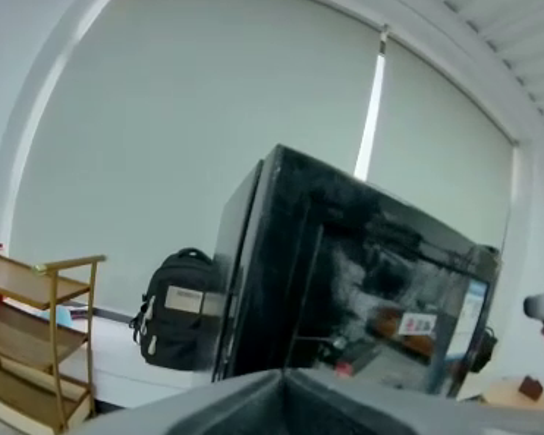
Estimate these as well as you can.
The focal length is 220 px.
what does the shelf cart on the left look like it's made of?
It looks like it's made of wood.
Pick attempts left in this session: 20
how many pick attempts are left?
20 pick attempts
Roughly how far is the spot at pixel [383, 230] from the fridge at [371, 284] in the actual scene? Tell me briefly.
roughly 4.5 cm
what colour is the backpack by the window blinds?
The backpack is black.
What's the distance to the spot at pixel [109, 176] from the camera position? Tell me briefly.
I'd say 98.1 cm.
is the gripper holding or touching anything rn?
Nothing that I can see
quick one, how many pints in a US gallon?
There are 8 pints in a US gallon.
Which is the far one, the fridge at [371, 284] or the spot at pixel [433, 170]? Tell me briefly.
My answer is the spot at pixel [433, 170].
